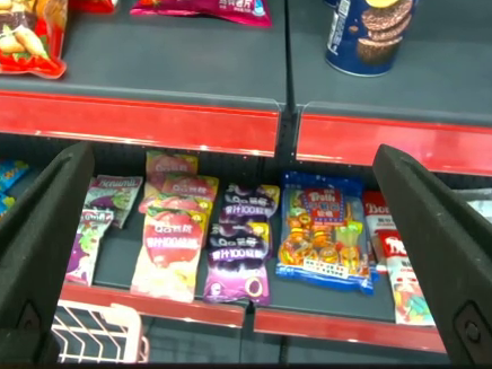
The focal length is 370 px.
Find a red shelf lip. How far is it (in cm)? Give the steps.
Pixel: (237, 131)
Edge pixels: (61, 136), (63, 95)
Apparent size = √((63 - 61)² + (136 - 95)²) = 41 px
Real size ≈ 4.0 cm
Distance = focal length · real size / apparent size = 370 · 4.0 / 41 = 36.1 cm
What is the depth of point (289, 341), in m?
0.68
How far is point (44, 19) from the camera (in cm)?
36.8
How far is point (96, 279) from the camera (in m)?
0.66
